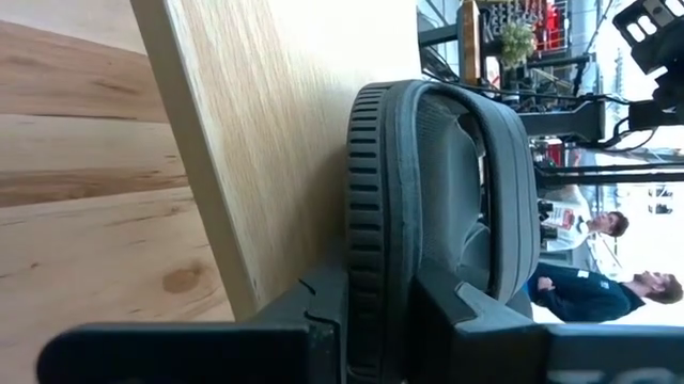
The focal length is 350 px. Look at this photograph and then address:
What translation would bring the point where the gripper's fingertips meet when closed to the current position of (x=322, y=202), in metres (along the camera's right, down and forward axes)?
(-0.018, -0.016, 0.022)

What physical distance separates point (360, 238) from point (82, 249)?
0.619ft

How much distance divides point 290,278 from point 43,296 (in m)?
0.155

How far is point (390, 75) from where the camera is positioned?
7.66 inches

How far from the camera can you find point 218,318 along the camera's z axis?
0.906ft

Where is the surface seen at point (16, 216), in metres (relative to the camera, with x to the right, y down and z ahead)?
(-0.161, 0.010, 0.168)

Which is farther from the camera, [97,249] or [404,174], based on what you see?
[97,249]

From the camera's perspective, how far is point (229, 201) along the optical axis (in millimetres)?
93

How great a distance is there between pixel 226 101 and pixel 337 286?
0.188ft

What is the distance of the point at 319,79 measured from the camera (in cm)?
13.1

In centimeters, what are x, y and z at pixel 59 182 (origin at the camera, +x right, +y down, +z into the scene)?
(-15.3, -0.6, 18.3)

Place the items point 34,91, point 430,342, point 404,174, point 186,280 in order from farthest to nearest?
1. point 186,280
2. point 34,91
3. point 404,174
4. point 430,342

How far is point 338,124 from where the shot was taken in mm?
144

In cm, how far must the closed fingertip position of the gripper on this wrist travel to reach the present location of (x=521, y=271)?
5.0

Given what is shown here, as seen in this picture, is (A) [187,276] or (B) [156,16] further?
(A) [187,276]

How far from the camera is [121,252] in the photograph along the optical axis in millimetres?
211

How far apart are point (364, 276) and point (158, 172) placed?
0.203 meters

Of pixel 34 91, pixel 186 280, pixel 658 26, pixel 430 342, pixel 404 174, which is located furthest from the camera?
pixel 658 26

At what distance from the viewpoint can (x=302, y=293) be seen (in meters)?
0.070

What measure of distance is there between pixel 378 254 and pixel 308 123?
6.3 cm

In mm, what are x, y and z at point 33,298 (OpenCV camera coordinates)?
(-158, 53, 174)

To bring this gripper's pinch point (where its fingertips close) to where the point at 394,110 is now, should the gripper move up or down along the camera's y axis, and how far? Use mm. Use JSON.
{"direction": "up", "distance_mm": 43}

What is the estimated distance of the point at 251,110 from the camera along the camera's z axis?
0.331 feet

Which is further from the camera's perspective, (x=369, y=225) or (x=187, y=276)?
(x=187, y=276)

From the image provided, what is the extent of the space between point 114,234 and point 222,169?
16.1 cm

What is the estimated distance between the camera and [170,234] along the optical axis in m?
0.240

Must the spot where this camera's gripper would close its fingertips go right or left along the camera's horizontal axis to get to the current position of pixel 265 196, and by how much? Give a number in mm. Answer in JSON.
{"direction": "left", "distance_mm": 34}
